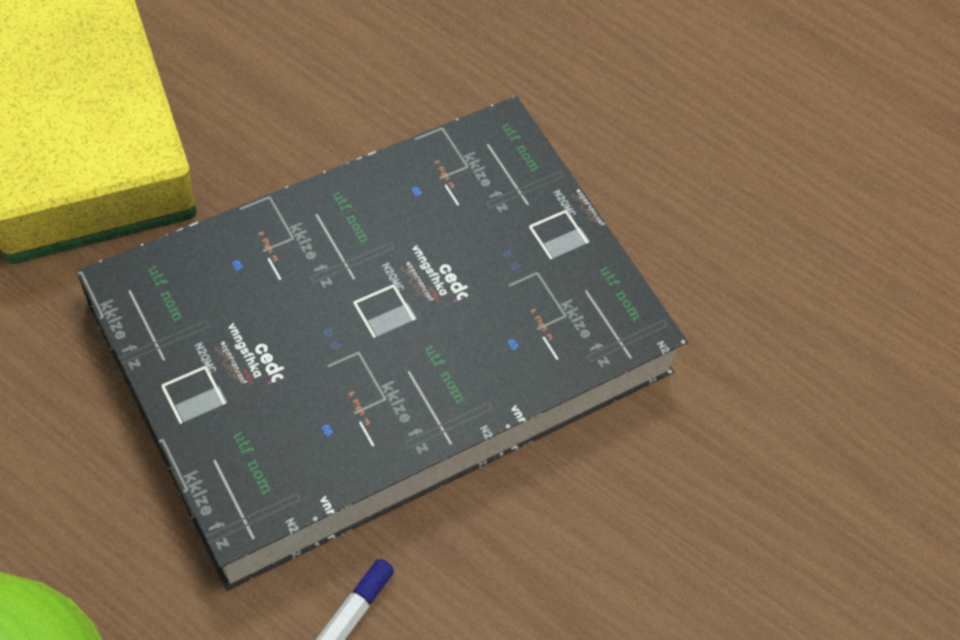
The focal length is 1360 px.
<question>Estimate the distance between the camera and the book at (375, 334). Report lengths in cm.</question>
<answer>46.8</answer>
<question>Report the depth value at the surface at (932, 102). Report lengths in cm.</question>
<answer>57.0</answer>
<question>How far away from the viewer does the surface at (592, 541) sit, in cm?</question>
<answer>46.3</answer>
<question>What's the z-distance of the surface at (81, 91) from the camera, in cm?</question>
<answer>49.8</answer>
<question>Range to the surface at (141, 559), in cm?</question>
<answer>44.7</answer>
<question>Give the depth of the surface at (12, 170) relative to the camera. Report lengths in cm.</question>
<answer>47.9</answer>
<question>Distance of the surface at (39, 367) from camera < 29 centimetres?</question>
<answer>no</answer>
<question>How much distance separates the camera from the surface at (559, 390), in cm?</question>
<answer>46.3</answer>
